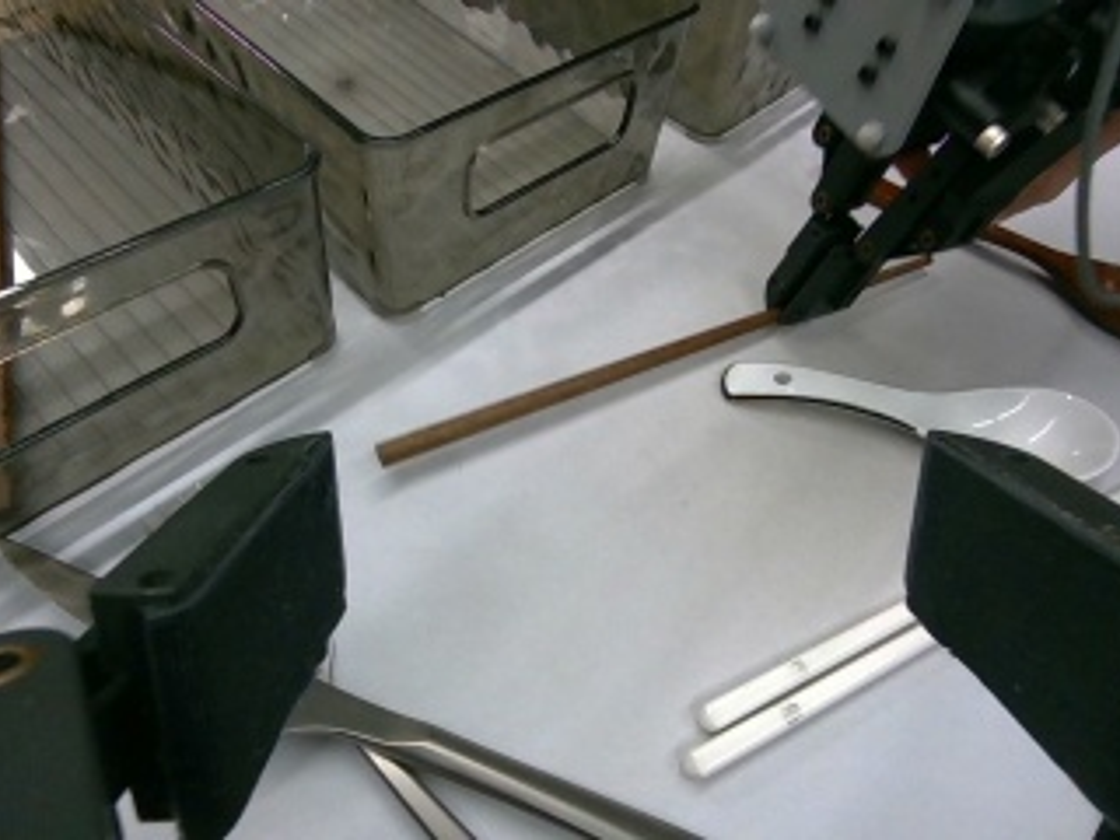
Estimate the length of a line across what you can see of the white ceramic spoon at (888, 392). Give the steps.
Actual size ≈ 12.2 cm
Edge pixels: (764, 364), (1118, 446)
Apparent size = sqrt((1118 - 764)^2 + (446 - 364)^2) = 363 px
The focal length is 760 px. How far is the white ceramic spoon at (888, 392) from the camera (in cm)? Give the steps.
Distance from the camera = focal length * actual size / apparent size = 760 * 12.2 / 363 = 25.5 cm
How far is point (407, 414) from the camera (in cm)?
25.3
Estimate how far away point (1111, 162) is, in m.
0.403
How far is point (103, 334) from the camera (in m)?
0.251
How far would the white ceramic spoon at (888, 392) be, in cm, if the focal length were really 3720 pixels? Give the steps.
Distance from the camera = focal length * actual size / apparent size = 3720 * 12.2 / 363 = 125.0 cm
